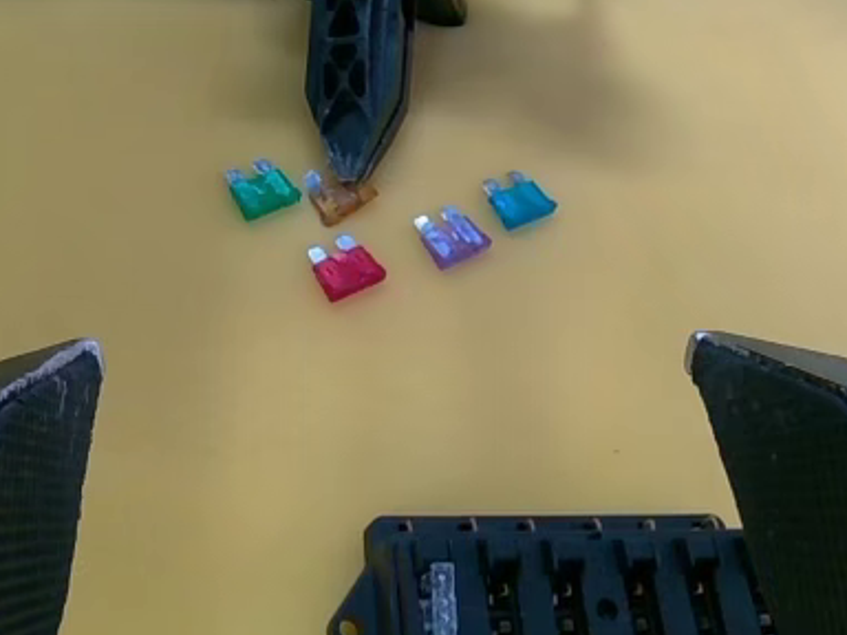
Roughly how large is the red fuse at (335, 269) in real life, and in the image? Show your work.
Real size: about 1.7 cm
Edge pixels: (316, 278), (368, 255)
Size in the image = sqrt((368 - 316)^2 + (278 - 255)^2) = 57 px
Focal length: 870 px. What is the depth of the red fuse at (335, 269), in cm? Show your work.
Depth = focal length * real size / size in the image = 870 * 1.7 / 57 = 25.9 cm
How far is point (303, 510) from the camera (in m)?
0.208
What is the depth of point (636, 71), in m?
0.301
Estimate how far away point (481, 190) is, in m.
0.267
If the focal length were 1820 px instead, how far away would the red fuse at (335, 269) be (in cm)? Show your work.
Depth = focal length * real size / size in the image = 1820 * 1.7 / 57 = 54.3 cm
